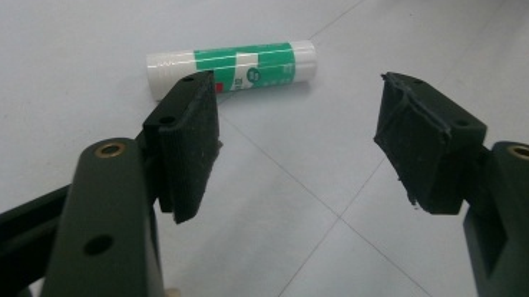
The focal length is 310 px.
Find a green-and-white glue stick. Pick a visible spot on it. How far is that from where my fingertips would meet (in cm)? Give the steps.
Where the fingertips would meet: at (291, 111), depth ~ 10.8 cm
Green-and-white glue stick: at (274, 63), depth ~ 17.9 cm
Forward = object depth - fingertip depth = 17.9 - 10.8 = 7.1 cm
Right of the fingertips ~ -0.7 cm
Down from the fingertips ~ -3.1 cm
Straight-line distance = sqrt(forward**2 + right**2 + down**2) = sqrt(7.1**2 + (-0.7)**2 + (-3.1)**2) = 7.8 cm
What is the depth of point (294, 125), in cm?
18.3
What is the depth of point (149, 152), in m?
0.08
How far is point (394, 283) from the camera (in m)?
0.14
